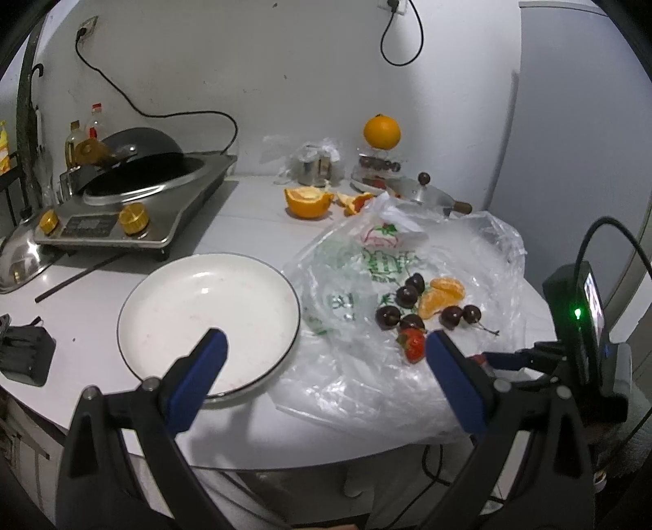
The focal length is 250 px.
Query: I'd like the distance from the camera to the spot at (507,195).
Result: 561 millimetres
Query: I'd like the distance from the camera to the spot at (327,303).
Result: 284 millimetres
Query: I'd like the distance from the camera to the spot at (513,253).
Result: 278 millimetres
